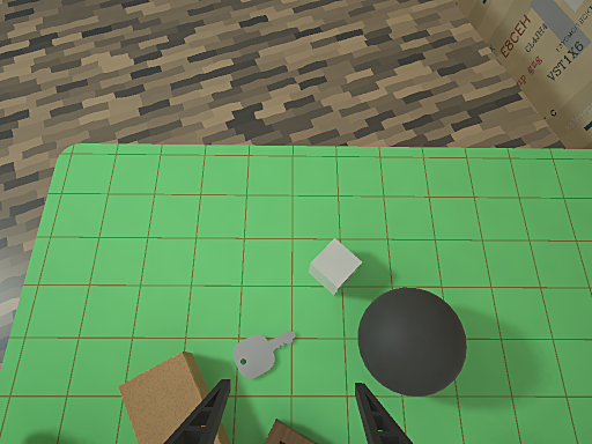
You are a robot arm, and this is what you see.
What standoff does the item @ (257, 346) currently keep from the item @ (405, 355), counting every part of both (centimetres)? 4.6 cm
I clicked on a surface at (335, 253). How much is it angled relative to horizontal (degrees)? 0 degrees
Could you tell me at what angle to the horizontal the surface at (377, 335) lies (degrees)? 51 degrees
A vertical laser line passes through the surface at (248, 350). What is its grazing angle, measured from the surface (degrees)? 90 degrees
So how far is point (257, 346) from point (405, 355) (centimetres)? 10.6 cm
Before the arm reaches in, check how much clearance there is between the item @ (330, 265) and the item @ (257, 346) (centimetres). 4.0 cm
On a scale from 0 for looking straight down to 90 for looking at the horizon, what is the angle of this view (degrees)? 22 degrees
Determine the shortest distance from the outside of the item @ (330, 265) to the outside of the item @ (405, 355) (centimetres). 2.3 cm
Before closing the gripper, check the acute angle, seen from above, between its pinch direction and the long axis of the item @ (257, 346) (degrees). 29 degrees
